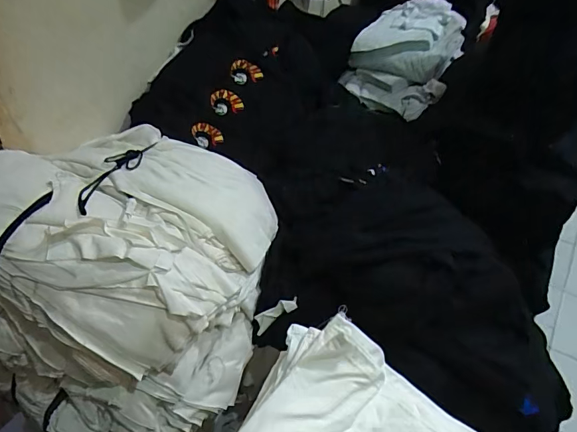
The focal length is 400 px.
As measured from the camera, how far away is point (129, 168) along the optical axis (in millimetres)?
805

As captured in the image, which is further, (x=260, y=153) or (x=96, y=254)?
(x=260, y=153)

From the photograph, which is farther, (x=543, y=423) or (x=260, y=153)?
(x=260, y=153)

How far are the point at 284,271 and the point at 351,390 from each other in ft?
1.21

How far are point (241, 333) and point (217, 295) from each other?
0.14m

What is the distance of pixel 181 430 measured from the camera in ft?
2.31

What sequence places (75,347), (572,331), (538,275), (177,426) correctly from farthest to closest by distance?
(572,331) → (538,275) → (177,426) → (75,347)

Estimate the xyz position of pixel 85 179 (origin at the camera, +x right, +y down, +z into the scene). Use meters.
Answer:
(-0.404, -0.072, 0.778)

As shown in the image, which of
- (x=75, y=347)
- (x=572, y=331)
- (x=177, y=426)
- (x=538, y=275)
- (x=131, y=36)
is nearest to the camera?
(x=75, y=347)

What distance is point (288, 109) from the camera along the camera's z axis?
111.0 centimetres

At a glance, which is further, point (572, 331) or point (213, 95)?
point (572, 331)

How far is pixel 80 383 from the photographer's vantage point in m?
0.66

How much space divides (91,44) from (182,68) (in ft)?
0.86

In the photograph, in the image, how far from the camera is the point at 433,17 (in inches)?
55.52

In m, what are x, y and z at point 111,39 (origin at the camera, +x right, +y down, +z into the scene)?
(-0.456, -0.449, 1.039)

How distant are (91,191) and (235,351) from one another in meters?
0.41

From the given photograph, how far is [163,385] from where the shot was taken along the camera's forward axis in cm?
67.9

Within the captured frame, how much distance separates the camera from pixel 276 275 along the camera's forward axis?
0.84m

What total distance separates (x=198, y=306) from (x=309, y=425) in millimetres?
277

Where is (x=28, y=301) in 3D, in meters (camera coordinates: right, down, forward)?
(-0.411, 0.135, 0.598)

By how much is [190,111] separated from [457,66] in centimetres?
94.2

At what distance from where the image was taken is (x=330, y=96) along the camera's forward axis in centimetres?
114.4

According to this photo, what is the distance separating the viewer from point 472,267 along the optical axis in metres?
0.75
